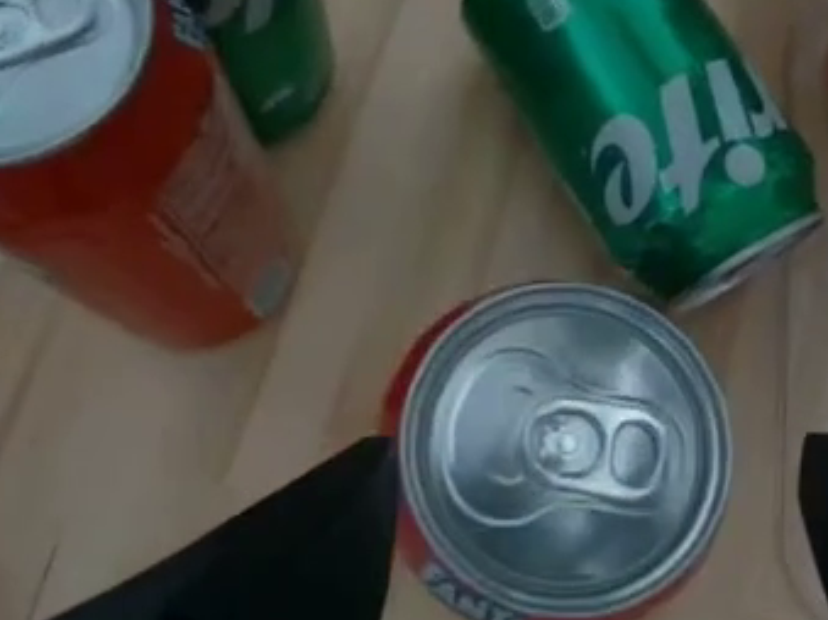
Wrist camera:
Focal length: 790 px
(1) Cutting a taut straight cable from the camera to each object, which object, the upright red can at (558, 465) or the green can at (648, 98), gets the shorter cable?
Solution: the upright red can
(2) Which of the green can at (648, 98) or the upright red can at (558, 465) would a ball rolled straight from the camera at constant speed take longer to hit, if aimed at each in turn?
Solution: the green can
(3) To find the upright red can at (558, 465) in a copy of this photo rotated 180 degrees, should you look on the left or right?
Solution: left
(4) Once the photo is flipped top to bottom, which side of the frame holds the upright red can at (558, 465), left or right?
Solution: right
